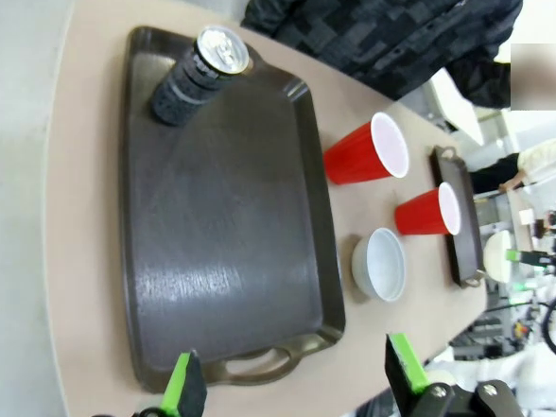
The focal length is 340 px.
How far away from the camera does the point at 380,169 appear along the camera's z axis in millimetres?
455

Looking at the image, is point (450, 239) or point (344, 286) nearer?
point (344, 286)

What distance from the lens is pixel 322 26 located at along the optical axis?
56.5 cm

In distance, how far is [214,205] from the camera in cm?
38.3

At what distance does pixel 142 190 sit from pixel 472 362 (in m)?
1.08

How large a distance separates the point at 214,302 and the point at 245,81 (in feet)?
0.98

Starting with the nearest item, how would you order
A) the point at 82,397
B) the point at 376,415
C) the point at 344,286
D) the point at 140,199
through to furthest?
1. the point at 82,397
2. the point at 140,199
3. the point at 344,286
4. the point at 376,415

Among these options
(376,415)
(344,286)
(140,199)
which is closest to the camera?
(140,199)

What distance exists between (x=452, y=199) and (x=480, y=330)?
2.38 m

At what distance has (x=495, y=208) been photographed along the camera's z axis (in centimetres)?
246.8

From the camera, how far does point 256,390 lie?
36.3 cm

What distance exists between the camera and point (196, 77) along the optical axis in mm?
288

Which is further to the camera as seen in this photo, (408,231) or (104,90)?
(408,231)

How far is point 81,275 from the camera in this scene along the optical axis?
0.27 m

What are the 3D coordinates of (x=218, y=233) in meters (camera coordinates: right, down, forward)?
(-0.066, 0.027, 0.380)

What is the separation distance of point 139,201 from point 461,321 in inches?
32.37

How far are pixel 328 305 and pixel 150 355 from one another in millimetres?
246

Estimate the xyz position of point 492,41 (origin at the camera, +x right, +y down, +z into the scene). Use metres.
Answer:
(0.435, -0.343, 0.543)

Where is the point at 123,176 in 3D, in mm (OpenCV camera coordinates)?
(-150, -32, 311)

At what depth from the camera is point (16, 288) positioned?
0.72 meters

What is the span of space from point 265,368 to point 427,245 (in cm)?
48.4

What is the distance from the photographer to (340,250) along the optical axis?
502 mm

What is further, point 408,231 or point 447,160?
point 447,160
